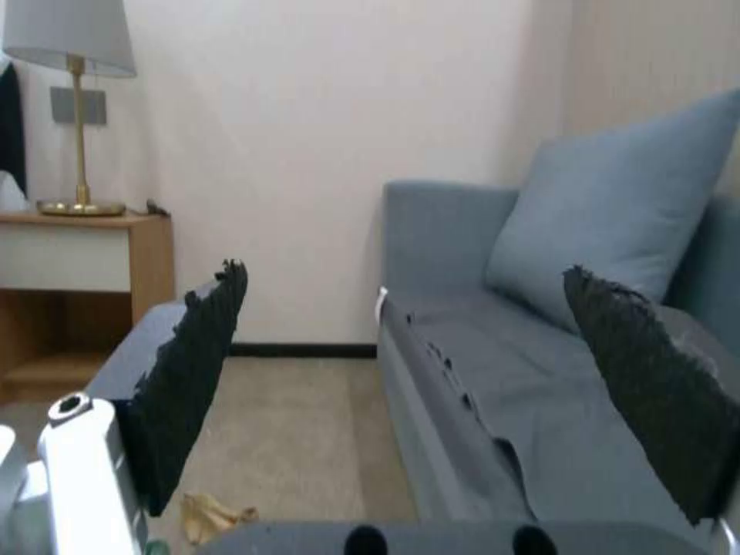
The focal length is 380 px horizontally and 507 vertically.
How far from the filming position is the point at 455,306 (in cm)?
109.7

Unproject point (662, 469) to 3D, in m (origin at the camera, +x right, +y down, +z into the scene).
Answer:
(0.065, 0.032, 0.082)

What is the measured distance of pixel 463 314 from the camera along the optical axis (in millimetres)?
1019

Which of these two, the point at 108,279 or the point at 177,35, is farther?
the point at 177,35

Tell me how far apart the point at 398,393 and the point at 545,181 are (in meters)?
0.723

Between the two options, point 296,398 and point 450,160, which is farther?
point 450,160

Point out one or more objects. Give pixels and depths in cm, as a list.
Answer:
- tan paper scrap (208, 515): 75.9 cm

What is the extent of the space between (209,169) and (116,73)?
363mm

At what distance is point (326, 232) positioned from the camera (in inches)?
60.40

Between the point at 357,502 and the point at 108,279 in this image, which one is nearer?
the point at 357,502

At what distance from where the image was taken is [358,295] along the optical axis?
1585mm

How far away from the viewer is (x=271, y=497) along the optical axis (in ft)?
2.891

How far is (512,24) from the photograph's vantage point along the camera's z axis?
1497mm

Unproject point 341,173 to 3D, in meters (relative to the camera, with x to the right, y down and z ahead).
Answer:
(-0.117, -0.314, 1.509)

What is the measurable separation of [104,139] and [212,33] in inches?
19.82

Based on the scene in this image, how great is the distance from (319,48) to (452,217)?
70.4 centimetres

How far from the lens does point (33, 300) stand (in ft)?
4.023

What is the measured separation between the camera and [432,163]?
1544 millimetres
